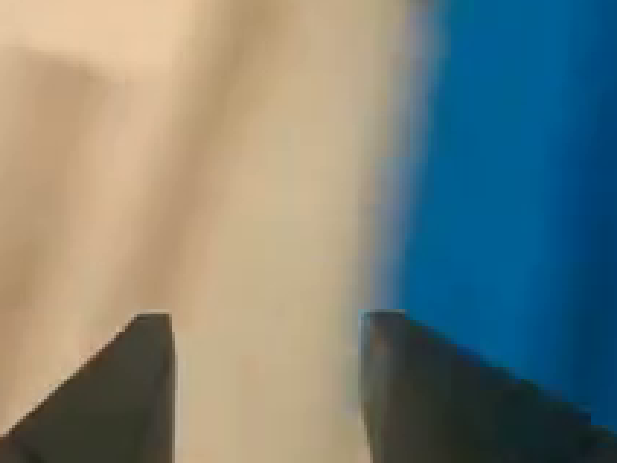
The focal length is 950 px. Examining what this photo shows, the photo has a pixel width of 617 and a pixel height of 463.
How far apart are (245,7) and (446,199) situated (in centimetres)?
6.1

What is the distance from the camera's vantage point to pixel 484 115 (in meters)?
0.18

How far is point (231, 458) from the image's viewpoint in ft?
0.59

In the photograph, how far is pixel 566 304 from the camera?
0.17 meters

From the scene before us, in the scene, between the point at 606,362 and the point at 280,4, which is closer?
the point at 606,362

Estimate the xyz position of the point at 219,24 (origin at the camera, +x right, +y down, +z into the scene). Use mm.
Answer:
(-20, -45, 204)

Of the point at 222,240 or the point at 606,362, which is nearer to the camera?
the point at 606,362

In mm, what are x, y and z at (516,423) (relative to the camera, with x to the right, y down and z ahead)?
(16, 15, 80)

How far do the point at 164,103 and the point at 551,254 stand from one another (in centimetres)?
8.4

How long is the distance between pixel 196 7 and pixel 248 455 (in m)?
0.10

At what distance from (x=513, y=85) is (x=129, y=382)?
12.2 centimetres

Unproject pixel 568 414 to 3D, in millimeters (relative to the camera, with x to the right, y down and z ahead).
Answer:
(21, 15, 83)

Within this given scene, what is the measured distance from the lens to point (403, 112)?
7.46 inches

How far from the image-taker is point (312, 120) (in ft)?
0.64

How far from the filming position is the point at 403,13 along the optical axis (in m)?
0.20

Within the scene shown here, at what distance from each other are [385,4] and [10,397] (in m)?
0.11

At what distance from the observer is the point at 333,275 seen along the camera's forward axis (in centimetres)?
18.5

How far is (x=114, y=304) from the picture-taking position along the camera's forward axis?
0.635ft

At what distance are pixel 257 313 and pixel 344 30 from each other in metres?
0.06

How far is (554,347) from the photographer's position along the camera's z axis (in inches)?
6.81

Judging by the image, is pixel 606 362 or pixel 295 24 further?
pixel 295 24
